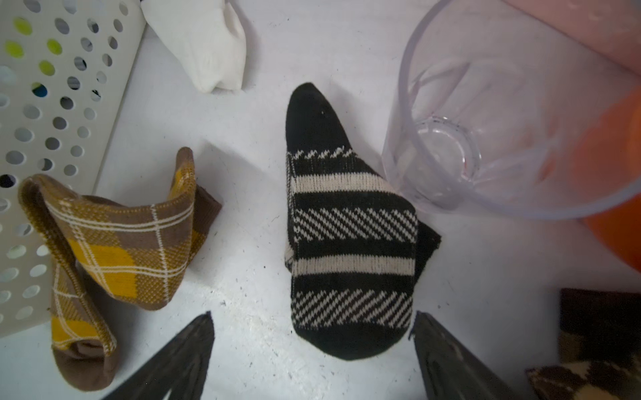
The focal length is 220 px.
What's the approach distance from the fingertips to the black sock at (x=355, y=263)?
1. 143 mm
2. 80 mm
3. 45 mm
3. 45 mm
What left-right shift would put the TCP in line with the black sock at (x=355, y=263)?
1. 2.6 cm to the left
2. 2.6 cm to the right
2. 2.6 cm to the right
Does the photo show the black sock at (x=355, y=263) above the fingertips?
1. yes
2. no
1. yes
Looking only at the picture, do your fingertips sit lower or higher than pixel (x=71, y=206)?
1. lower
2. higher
1. lower
